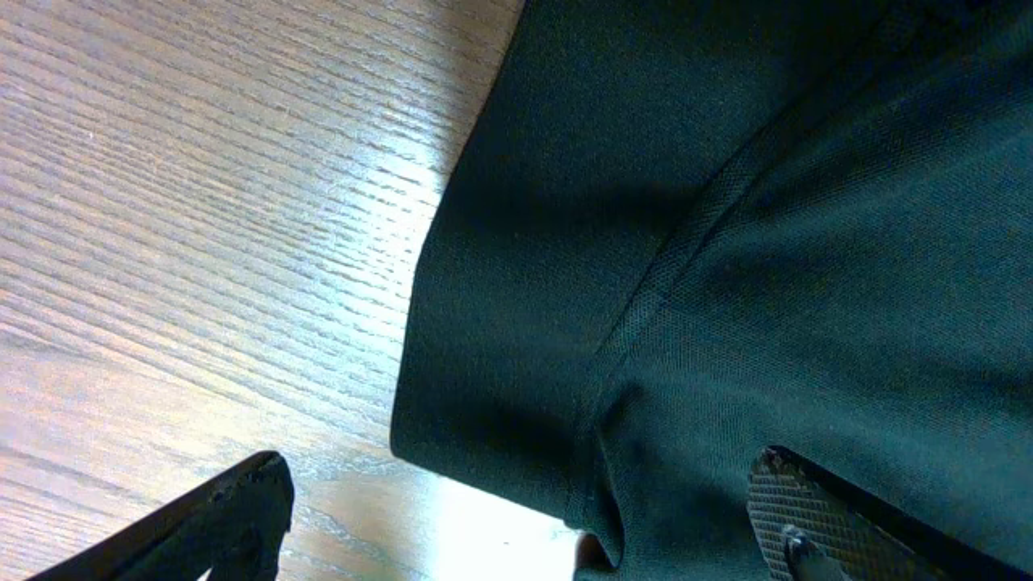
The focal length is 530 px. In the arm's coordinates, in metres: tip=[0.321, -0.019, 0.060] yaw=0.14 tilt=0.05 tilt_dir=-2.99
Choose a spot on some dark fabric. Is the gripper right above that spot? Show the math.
Dark fabric: at (727, 268)
Spot straight below the gripper: (529, 300)
Offset right in the picture ≈ 0.056 m
Offset up in the picture ≈ 0.013 m
Picture right, in the arm's axes = (cos(yaw), sin(yaw)) = (cos(0.14), sin(0.14)) = (0.990, 0.140)
Picture up, in the arm's axes = (-sin(yaw), cos(yaw)) = (-0.140, 0.990)
Move = offset right × picture right + offset up × picture up = 0.056 × (0.990, 0.140) + 0.013 × (-0.140, 0.990) = (0.054, 0.021) m
Goal = tip + move = (0.321, -0.019) + (0.054, 0.021) = (0.375, 0.002) m
Distance to move = √(0.054² + 0.021²) = 0.058 m
Lined up (within 0.02 m)? 0.058 ≥ 0.02, so no
